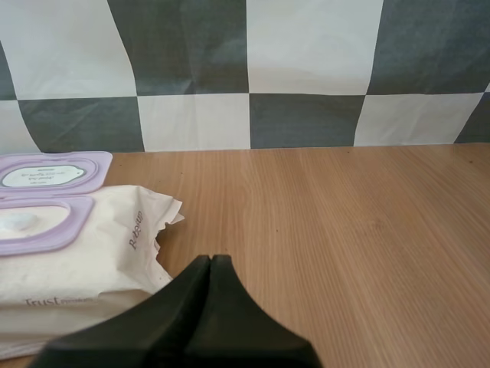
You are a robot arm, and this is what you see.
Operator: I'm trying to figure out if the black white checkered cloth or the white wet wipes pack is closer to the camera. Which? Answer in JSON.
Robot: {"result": "white wet wipes pack"}
